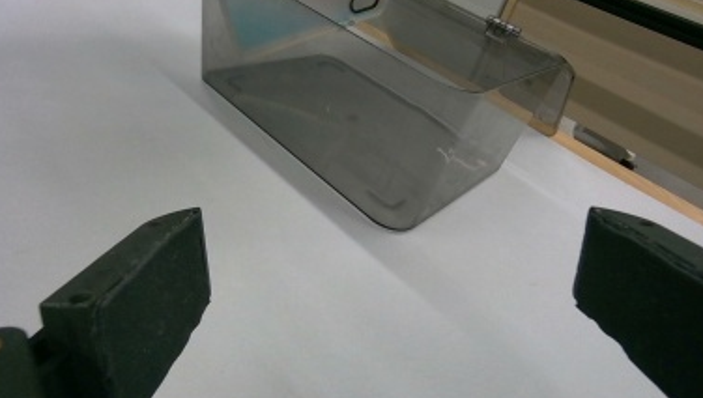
Between the spot at pixel (174, 262) and the spot at pixel (296, 225), the one more in the foreground is the spot at pixel (174, 262).
Between the spot at pixel (322, 193) and the spot at pixel (657, 105), the one more in the foreground is the spot at pixel (322, 193).
Between the spot at pixel (533, 258) and the spot at pixel (359, 81), the one more in the foreground is the spot at pixel (359, 81).
The straight-line distance between the spot at pixel (672, 311) and the spot at pixel (359, 81) is 18.0 cm.
The spot at pixel (672, 311) is at a depth of 6.6 cm.
The distance of the spot at pixel (296, 225) from the spot at pixel (657, 105) is about 136.0 cm.
